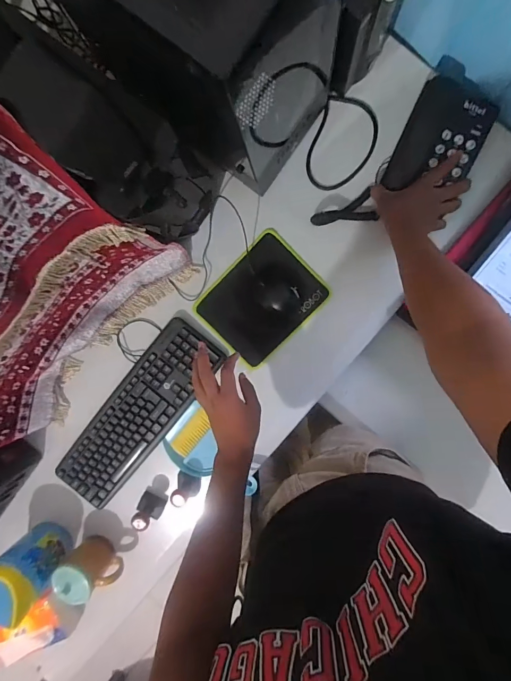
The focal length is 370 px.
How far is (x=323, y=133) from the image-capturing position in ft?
2.186

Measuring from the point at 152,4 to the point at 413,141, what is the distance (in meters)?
0.472

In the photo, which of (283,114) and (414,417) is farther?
(414,417)

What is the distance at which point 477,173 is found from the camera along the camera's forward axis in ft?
2.151

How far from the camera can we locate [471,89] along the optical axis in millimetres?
587

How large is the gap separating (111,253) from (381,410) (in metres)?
0.596

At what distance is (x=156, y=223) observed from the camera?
58.5cm

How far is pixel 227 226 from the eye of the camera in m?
0.691

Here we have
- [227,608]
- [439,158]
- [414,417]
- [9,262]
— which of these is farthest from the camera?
[414,417]

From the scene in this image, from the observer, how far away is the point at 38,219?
0.495 metres

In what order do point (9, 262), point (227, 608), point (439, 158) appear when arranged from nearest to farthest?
1. point (227, 608)
2. point (9, 262)
3. point (439, 158)

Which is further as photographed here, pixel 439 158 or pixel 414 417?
pixel 414 417

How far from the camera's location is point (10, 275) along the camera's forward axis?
20.45 inches

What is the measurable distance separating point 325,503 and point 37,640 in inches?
28.40

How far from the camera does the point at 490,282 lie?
63.3 centimetres

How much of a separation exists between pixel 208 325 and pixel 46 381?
0.360 meters

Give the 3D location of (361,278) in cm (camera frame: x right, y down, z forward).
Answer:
(19.5, -11.5, 68.3)

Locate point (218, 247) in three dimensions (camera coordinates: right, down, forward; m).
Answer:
(-0.070, -0.177, 0.702)

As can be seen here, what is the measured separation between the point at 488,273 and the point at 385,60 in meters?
0.405

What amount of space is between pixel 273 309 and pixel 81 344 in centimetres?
38.8

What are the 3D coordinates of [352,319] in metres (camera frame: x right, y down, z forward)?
(0.186, -0.040, 0.707)

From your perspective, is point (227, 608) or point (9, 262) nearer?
point (227, 608)

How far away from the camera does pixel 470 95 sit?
59.0cm
